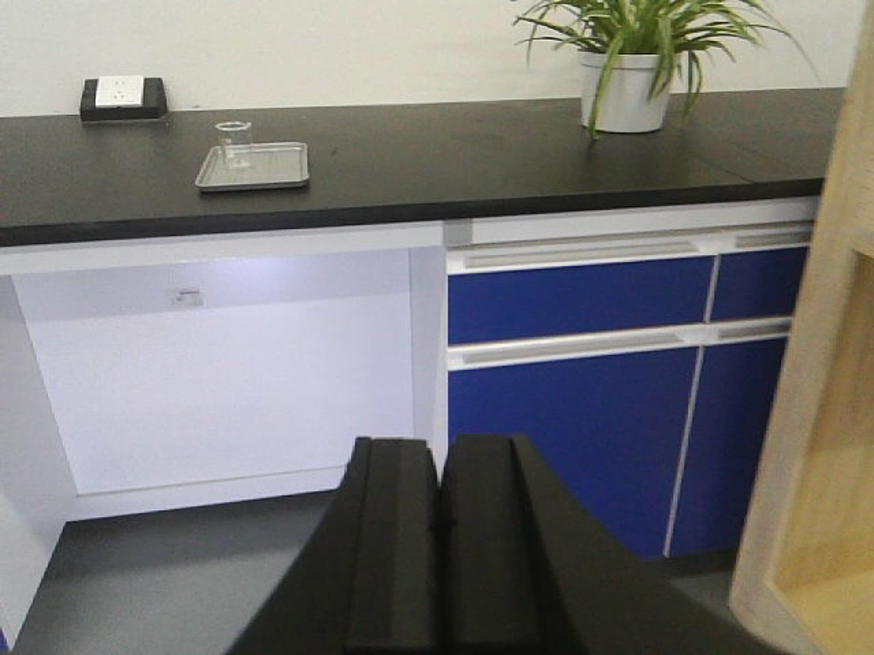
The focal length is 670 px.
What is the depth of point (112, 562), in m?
1.320
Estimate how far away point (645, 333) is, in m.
1.023
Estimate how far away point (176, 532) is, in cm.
139.4
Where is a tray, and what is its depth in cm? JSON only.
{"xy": [277, 164], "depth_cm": 100.3}
